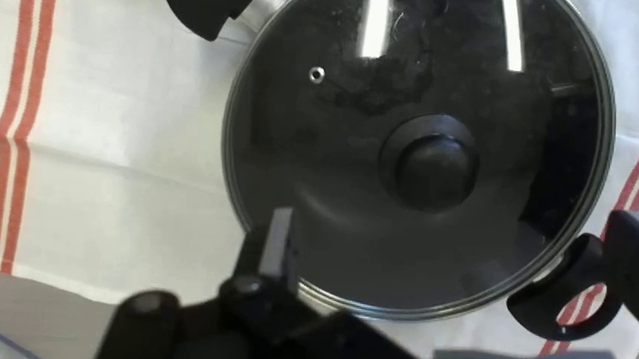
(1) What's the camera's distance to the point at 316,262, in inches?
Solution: About 15.2 in
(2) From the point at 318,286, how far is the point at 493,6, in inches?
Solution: About 8.6 in
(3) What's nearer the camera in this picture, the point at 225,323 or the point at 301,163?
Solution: The point at 225,323
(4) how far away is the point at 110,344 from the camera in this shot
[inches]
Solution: About 3.9 in
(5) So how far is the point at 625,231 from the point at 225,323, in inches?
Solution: About 4.2 in
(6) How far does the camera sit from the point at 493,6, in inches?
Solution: About 12.9 in
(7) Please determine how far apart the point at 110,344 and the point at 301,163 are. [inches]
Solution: About 10.6 in
